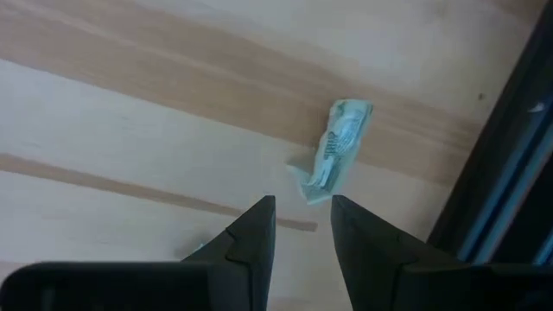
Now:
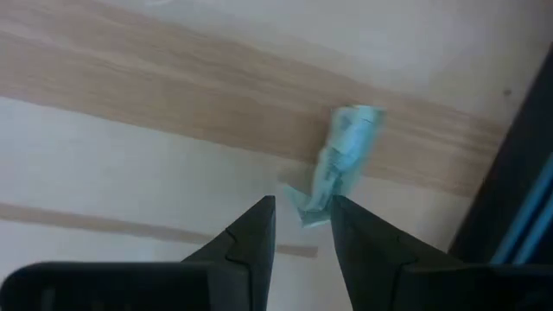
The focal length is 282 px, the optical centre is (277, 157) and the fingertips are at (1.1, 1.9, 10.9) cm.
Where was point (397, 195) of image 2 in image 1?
[386, 181]
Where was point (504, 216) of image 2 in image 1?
[477, 203]
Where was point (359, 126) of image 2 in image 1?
[353, 116]
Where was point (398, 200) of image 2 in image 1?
[387, 186]
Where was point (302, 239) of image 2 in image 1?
[304, 215]
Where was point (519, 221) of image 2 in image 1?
[489, 208]
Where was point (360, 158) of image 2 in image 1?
[354, 144]
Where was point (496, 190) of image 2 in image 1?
[471, 180]
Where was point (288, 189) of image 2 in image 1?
[292, 169]
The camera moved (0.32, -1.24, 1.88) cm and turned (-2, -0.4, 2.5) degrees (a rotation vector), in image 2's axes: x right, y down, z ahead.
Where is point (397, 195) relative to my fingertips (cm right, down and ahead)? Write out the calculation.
In image 1: (386, 181)
Lens distortion: small
With the camera's turn undone = (386, 181) rotated by (2, 0.4, -2.5) degrees = (389, 166)
Disparity in y = 166 − 195 = -29 px
Pixels from centre = 166 − 157 = 9 px
Depth = (focal length × move down − pixels from centre × move ahead) / disparity = (282 × (-1.24) − 9 × 1.88) / (-29) = (-349.68 − 16.92) / (-29) = -366.6 / (-29) = 12.6 cm
Right of the camera = (x − centre x) × depth / focal length = (397 − 277) × 12.6 / 282 = 5.4 cm
Down from the camera = (y − centre y) × depth / focal length = (195 − 157) × 12.6 / 282 = 1.7 cm
From the fingertips = (right, down, depth) − fingertips = (5.4, 1.7, 12.6) − (1.1, 1.9, 10.9) = (4.3, -0.2, 1.7) cm
If I closed now, would that point be between the fingertips? no
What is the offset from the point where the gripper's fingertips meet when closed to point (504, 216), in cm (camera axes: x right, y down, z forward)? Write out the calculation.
In image 1: (477, 203)
Lens distortion: small
With the camera's turn undone = (477, 203) rotated by (2, 0.4, -2.5) degrees = (481, 184)
Disparity in y = 184 − 216 = -32 px
Pixels from centre = 184 − 157 = 27 px
Depth = (focal length × move down − pixels from centre × move ahead) / disparity = (282 × (-1.24) − 27 × 1.88) / (-32) = (-349.68 − 50.76) / (-32) = -400.44 / (-32) = 12.5 cm
Right of the camera ≈ 10.2 cm
Down from the camera ≈ 2.7 cm
From the fingertips = (right, down, depth) − fingertips = (10.2, 2.7, 12.5) − (1.1, 1.9, 10.9) = (9.1, 0.8, 1.6) cm
If I closed now, would that point be between the fingertips? no
